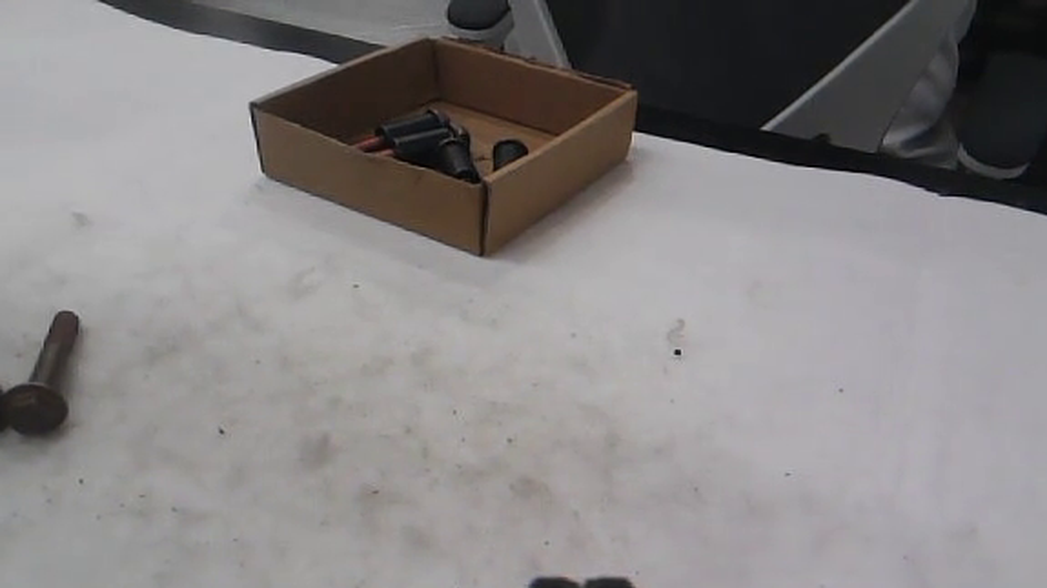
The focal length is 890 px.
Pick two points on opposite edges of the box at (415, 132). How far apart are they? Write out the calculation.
Physical size ≈ 17.8 cm
Endpoints: (269, 94), (592, 179)
Size in the image = √((592 − 269)² + (179 − 94)²) = 334 px
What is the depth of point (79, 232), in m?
0.435
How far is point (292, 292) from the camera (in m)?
0.408
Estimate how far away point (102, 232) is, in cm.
43.6
